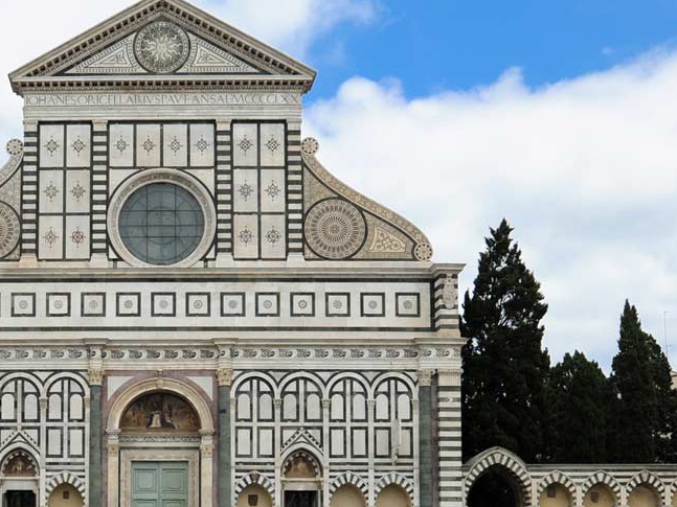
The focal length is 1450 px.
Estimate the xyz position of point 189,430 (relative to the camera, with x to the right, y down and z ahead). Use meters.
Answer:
(-5.46, 6.49, 52.83)

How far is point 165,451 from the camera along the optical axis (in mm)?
52669

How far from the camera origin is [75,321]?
173ft

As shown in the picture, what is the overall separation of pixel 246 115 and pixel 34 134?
796 centimetres

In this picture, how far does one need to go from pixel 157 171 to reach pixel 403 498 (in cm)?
1515

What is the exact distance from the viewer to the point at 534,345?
200 feet

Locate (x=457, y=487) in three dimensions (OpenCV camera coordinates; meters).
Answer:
(4.33, 8.50, 52.18)

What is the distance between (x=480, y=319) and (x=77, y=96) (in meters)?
19.5

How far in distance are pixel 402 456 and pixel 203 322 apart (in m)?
8.78

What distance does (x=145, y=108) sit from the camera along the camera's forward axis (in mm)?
54621

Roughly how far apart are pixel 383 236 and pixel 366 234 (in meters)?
0.63

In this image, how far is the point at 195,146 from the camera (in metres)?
54.4

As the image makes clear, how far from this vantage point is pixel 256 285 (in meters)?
53.3

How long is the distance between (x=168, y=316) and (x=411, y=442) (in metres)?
10.0

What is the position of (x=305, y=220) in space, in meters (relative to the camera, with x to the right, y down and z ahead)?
(-1.25, -1.24, 53.95)

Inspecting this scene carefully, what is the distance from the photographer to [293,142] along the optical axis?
54.5 metres

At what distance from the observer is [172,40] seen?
55.0 meters

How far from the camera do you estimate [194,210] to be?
5423cm
